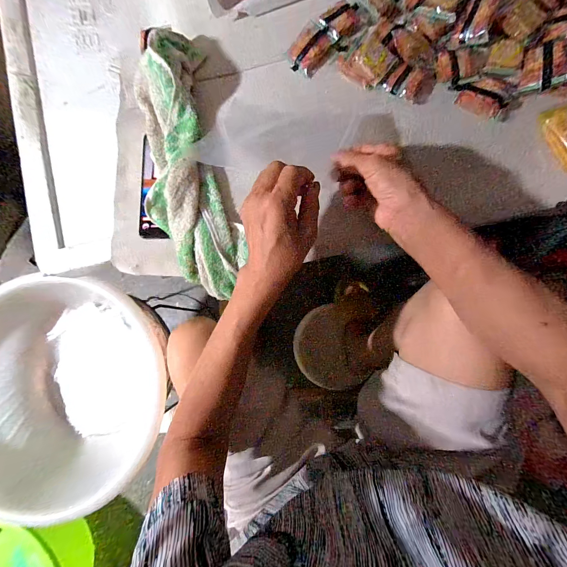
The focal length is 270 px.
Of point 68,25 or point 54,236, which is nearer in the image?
point 54,236

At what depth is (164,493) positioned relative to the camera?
24.0 cm

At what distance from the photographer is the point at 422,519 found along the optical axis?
0.723 feet

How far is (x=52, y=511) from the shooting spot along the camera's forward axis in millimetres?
459

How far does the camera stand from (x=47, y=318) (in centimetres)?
56.0

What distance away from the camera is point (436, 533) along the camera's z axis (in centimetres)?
20.8

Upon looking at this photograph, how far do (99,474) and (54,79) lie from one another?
704 millimetres

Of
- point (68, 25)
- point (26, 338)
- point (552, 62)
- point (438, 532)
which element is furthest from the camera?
point (26, 338)

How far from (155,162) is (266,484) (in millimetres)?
493

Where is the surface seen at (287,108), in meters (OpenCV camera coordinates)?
(0.006, -0.253, 0.395)

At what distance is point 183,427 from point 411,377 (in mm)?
301

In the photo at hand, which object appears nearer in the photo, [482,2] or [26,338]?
[482,2]

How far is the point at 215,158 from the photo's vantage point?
14.97 inches

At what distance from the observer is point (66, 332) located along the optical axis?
54.7 cm

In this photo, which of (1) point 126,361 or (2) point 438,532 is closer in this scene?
(2) point 438,532

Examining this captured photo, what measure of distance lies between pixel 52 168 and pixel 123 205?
0.127 meters

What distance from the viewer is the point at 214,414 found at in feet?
0.903

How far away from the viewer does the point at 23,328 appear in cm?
53.6

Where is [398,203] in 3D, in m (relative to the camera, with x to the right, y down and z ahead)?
(0.115, -0.080, 0.270)

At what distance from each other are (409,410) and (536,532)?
18.3 centimetres

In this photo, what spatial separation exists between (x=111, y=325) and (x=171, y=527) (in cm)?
45.6

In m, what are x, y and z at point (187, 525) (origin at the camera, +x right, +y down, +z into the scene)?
(-0.078, 0.197, 0.218)

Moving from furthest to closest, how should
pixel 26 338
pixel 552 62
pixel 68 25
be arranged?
pixel 26 338 > pixel 68 25 > pixel 552 62
